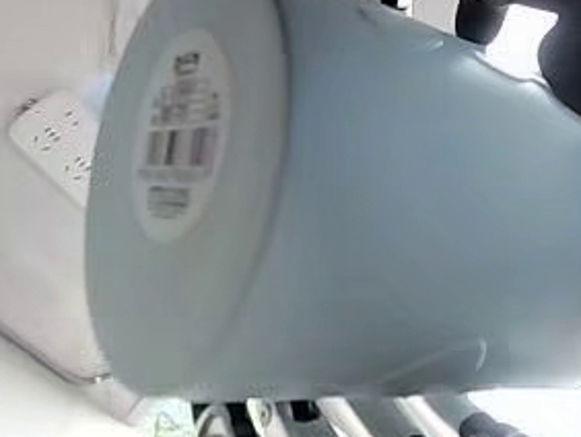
Input: Between the spot at pixel x=359, y=248 and the spot at pixel x=118, y=108, how far is it?
A: 8.9 centimetres
B: 5.2 centimetres
C: 3.0 centimetres
Output: B
Input: Please determine how far apart the spot at pixel x=182, y=19 and the spot at pixel x=569, y=273 are.
A: 7.1 centimetres
B: 12.0 centimetres
Output: A
Input: For this image, determine the depth of the spot at pixel x=386, y=413.
A: 16.1 centimetres
B: 28.2 centimetres
Output: A
Input: What is the distance between the camera and the spot at pixel x=141, y=236?
A: 10.0 centimetres
B: 18.8 centimetres
C: 35.2 centimetres
Output: A
Input: Estimate the extra distance from the camera to the spot at pixel x=118, y=108 compared with the spot at pixel x=569, y=273.
Output: 2.1 centimetres.
